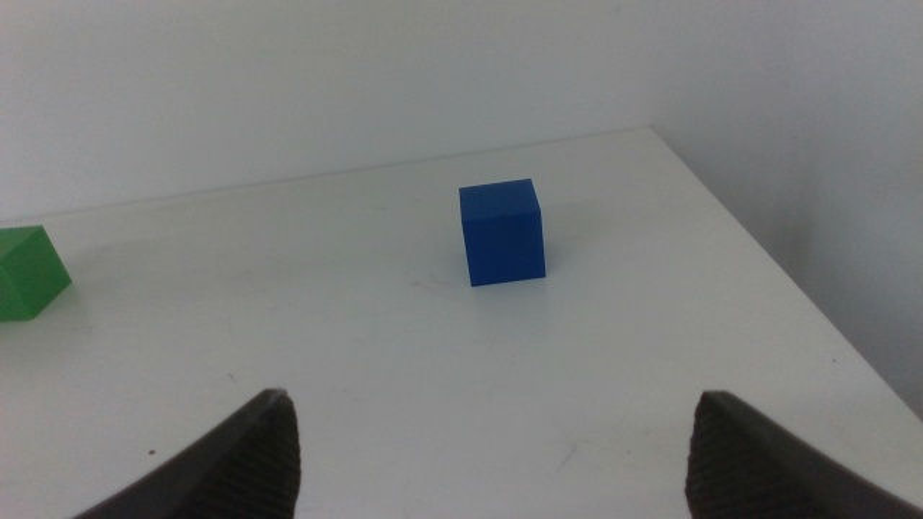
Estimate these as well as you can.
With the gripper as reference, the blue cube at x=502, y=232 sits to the right.
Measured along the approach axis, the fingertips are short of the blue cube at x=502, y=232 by 29.3 centimeters.
